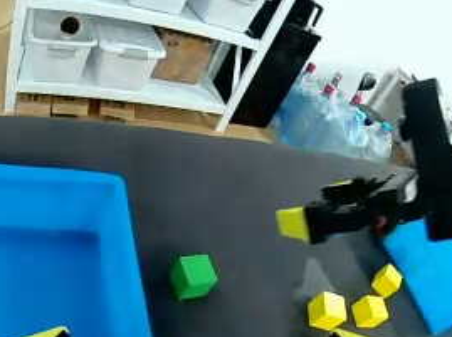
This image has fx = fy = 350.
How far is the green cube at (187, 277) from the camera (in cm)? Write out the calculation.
Physical span ≈ 4.2 cm
Opposite edges: (171, 283), (214, 268)
Apparent span = sqrt((214 - 171)^2 + (283 - 268)^2) = 46 px
Depth = focal length * physical span / apparent span = 350 * 4.2 / 46 = 32.0 cm
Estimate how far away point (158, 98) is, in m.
1.655
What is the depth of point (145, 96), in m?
1.623
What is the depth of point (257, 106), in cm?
199.2
